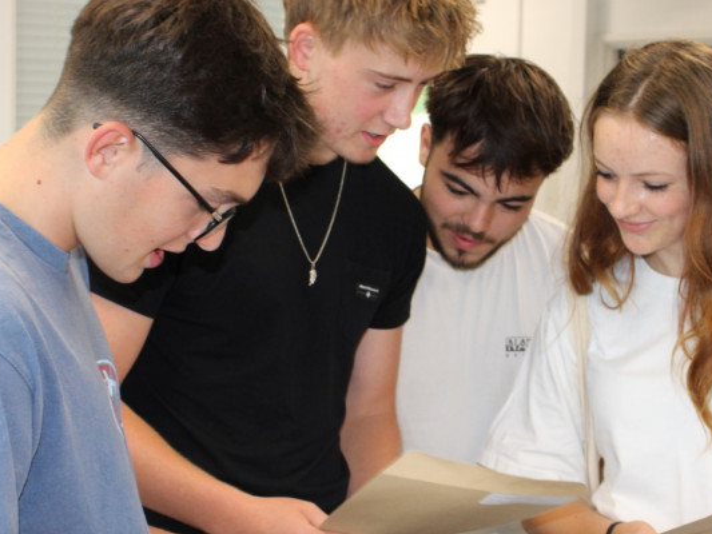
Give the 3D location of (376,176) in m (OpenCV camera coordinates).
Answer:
(0.03, -0.15, 1.93)

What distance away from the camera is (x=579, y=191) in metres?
1.82

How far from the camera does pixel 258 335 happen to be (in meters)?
1.72

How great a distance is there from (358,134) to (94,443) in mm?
807

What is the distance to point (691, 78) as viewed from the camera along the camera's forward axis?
1606mm

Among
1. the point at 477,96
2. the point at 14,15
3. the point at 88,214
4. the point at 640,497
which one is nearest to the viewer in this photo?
the point at 88,214

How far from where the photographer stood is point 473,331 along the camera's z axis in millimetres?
2163

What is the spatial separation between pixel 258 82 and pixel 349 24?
64cm

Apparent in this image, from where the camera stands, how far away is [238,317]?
1.71m

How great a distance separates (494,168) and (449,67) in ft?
0.92

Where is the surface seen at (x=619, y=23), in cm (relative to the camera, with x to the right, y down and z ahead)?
(161, -149, 705)

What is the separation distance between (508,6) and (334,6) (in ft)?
14.6

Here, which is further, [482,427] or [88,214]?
[482,427]

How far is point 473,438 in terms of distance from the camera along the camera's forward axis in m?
2.15

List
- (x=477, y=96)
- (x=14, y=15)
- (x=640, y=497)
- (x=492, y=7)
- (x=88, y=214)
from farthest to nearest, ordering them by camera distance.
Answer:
(x=492, y=7) → (x=14, y=15) → (x=477, y=96) → (x=640, y=497) → (x=88, y=214)

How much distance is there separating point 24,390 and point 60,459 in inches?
4.1

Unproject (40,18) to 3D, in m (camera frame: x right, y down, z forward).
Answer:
(-0.96, -0.76, 3.50)

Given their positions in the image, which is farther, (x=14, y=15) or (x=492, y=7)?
(x=492, y=7)

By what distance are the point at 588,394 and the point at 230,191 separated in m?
0.77

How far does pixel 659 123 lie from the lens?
161 centimetres

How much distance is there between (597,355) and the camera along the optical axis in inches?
65.8

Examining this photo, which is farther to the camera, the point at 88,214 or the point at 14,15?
the point at 14,15

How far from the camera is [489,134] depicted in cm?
205
